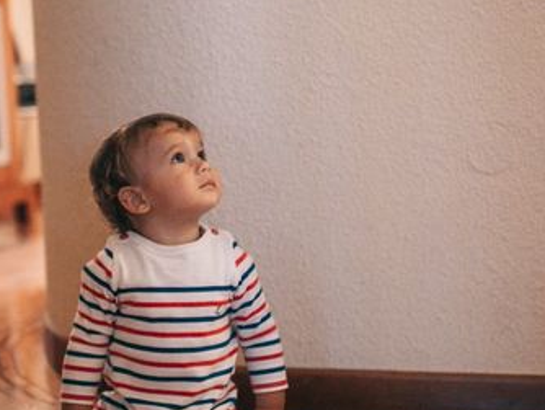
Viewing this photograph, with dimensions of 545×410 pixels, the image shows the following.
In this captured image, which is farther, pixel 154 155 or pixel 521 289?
pixel 521 289

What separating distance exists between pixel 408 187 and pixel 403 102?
0.14m

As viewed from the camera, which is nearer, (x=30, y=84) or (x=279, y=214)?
(x=279, y=214)

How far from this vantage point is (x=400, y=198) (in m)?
1.87

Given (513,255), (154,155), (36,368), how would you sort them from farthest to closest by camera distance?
1. (36,368)
2. (513,255)
3. (154,155)

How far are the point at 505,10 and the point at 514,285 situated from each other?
0.45m

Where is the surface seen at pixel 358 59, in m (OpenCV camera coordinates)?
(0.14, -0.24, 1.86)

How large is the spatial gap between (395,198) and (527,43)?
0.33 m

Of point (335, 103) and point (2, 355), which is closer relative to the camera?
point (335, 103)

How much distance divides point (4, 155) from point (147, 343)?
2889 mm

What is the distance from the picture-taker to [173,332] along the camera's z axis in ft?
5.04

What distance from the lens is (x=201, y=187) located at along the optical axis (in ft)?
5.05

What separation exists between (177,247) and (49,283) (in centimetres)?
71

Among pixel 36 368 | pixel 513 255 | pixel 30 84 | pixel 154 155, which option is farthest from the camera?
pixel 30 84

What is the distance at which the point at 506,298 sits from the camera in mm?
1860

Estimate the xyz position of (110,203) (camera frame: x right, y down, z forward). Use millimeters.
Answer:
(-233, -2, 1578)

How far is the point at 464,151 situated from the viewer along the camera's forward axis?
1844 mm

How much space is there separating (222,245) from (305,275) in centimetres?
35

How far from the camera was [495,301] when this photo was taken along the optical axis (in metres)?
1.86

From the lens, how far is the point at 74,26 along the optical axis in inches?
79.0

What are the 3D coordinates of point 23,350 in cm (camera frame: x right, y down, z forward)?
(-55, 32, 242)

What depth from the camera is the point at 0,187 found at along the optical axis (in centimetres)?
421

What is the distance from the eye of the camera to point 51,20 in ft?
6.74
